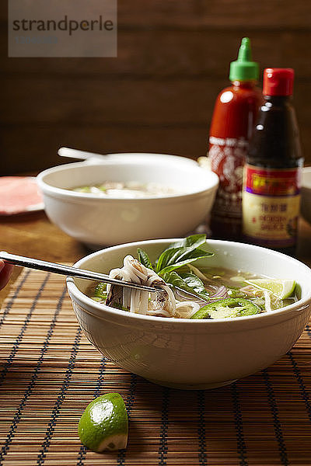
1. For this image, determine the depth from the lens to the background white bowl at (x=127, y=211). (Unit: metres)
0.898 m
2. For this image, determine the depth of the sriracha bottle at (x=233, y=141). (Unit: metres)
0.948 m
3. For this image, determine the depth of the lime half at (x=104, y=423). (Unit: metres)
0.611 m
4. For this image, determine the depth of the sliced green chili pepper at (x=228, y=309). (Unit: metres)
0.683 m
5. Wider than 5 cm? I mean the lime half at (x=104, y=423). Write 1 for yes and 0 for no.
0
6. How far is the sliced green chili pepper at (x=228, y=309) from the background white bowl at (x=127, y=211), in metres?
0.245 m
